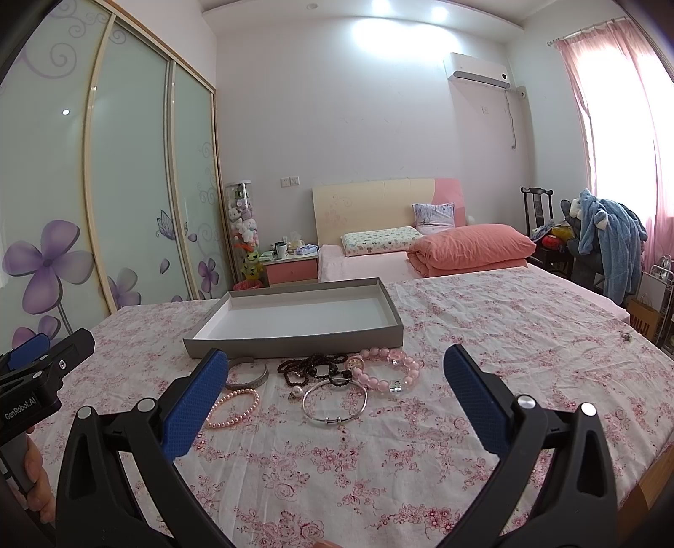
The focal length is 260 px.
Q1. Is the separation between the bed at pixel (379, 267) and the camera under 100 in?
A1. yep

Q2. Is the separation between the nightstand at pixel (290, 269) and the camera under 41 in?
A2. nope

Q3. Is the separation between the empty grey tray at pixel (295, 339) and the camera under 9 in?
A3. nope

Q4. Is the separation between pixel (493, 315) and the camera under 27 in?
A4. yep

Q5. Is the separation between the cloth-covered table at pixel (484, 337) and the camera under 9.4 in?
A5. nope

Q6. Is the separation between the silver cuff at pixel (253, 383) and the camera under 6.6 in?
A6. nope

